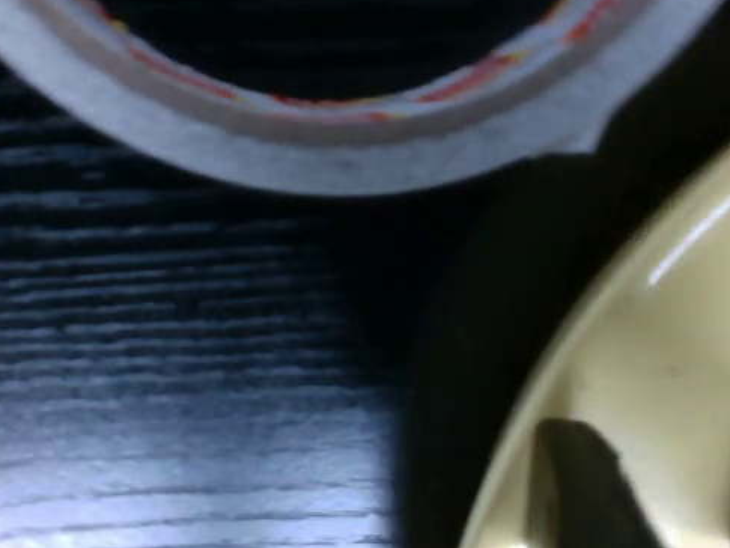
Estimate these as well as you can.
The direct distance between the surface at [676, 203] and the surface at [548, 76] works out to 2 cm.
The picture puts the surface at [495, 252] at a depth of 12 cm.
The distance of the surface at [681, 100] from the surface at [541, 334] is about 3 cm.
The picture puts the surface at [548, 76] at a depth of 10 cm.
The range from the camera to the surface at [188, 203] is 11 cm.
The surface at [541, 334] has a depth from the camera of 12 cm.
